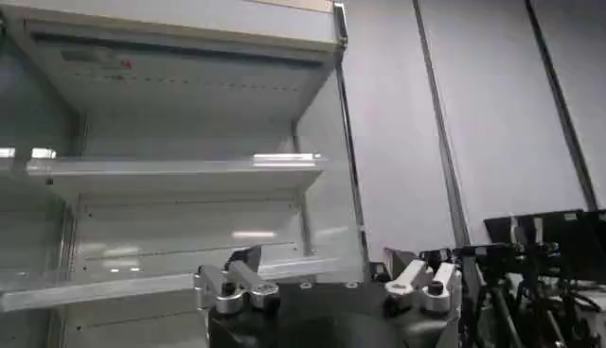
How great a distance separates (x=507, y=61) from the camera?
2.416 meters

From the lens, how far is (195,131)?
1.390 metres

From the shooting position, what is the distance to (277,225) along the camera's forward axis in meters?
1.376

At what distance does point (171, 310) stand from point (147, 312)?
0.271ft

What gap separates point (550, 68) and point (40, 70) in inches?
129.54

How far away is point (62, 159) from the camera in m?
0.900

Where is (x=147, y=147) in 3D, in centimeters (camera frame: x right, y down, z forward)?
(-66.1, -13.1, 131.2)

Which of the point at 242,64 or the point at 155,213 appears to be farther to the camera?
the point at 155,213

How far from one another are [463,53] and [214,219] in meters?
2.150

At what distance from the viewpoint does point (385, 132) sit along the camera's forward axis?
6.323 ft

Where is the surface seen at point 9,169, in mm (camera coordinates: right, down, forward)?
(-771, -22, 814)

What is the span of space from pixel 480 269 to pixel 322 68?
43.99 inches

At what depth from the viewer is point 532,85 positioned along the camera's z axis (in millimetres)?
2434

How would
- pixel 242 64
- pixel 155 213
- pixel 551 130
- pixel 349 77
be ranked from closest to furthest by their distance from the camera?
pixel 242 64 < pixel 155 213 < pixel 349 77 < pixel 551 130

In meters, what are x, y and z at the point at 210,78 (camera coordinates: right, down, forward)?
(-0.340, -0.365, 1.136)

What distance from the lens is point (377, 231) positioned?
1726mm

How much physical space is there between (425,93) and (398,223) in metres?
0.938

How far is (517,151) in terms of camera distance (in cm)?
223.4

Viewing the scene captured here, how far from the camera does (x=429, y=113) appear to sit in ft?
6.808

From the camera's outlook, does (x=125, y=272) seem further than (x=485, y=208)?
No

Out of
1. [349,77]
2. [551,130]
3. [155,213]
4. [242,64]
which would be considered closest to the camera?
[242,64]

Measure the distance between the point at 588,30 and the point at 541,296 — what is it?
281.3 centimetres
